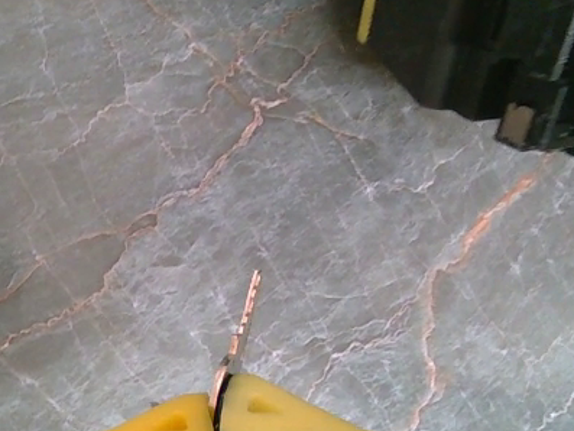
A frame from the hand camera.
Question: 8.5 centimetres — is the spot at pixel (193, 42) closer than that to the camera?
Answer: no

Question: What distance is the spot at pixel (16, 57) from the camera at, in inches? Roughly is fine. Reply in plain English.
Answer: The camera is separated from the spot at pixel (16, 57) by 6 inches.

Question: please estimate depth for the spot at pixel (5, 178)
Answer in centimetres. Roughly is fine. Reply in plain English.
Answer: Seen from the camera, the spot at pixel (5, 178) lies at a depth of 15 centimetres.

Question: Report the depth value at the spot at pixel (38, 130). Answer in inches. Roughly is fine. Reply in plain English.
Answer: In this image, the depth of the spot at pixel (38, 130) is roughly 6 inches.

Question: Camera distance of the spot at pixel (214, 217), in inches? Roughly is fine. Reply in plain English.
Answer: The spot at pixel (214, 217) appears at a camera distance of 7 inches.

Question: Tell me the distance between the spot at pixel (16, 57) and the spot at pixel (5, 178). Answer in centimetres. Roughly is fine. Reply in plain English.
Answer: The straight-line distance between the spot at pixel (16, 57) and the spot at pixel (5, 178) is 4 centimetres.

